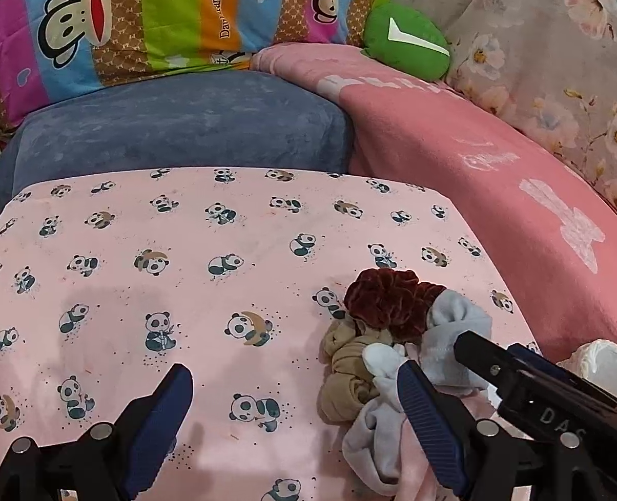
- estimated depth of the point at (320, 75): 70.8cm
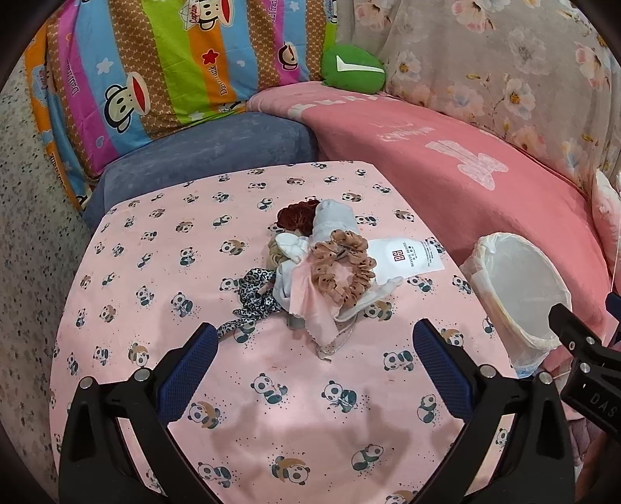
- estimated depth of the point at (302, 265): 22.9cm
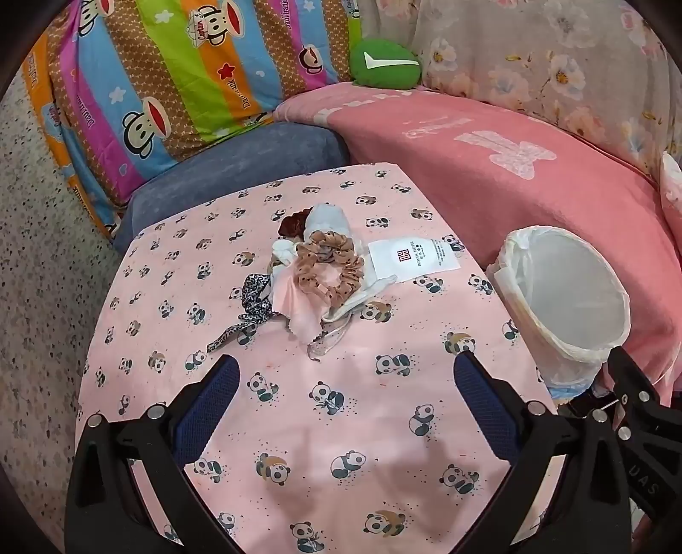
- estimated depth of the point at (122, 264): 43.2cm
